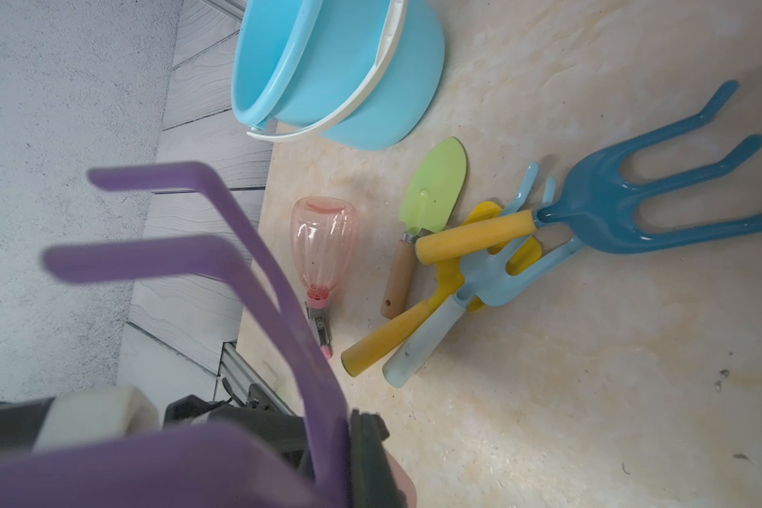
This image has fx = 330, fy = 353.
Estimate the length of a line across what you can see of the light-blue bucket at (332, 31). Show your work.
Actual span ~ 22.9 cm
Edges: (243, 22), (443, 43)
Apparent span = sqrt((443 - 243)**2 + (43 - 22)**2) = 201 px
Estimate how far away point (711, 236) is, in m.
0.177
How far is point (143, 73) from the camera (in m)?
0.659
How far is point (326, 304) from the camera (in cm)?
45.7
